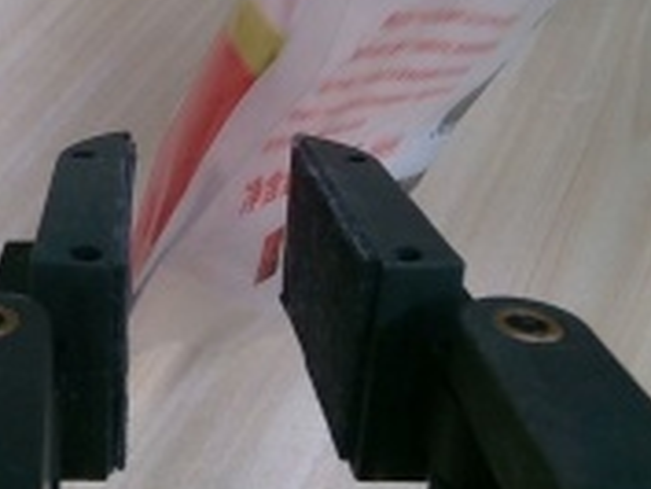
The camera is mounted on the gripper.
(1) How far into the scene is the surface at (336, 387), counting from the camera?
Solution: Somewhere near 9.3 centimeters.
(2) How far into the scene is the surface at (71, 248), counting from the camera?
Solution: Somewhere near 8.1 centimeters.
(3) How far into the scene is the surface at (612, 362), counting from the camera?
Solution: Somewhere near 7.8 centimeters.
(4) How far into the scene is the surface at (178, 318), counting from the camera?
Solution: Somewhere near 17.9 centimeters.
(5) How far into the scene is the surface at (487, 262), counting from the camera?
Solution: Somewhere near 22.6 centimeters.
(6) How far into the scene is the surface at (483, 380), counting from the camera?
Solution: Somewhere near 7.6 centimeters.
